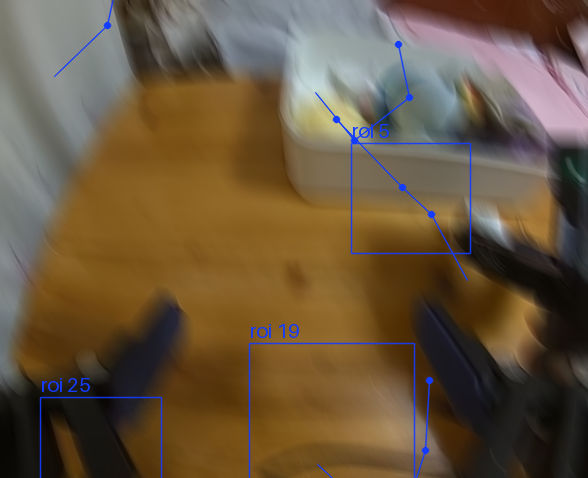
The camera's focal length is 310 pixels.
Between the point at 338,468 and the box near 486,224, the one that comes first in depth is the point at 338,468.
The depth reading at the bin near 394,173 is 258 millimeters.
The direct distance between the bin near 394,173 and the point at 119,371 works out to 252 millimeters.
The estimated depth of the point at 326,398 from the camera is 209 millimeters.
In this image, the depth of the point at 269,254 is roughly 270 millimeters.
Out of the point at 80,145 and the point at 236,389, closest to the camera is the point at 236,389.
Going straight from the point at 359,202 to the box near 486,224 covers 130 millimeters.
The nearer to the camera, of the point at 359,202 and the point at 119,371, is the point at 119,371.
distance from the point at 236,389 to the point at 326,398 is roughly 68 millimeters
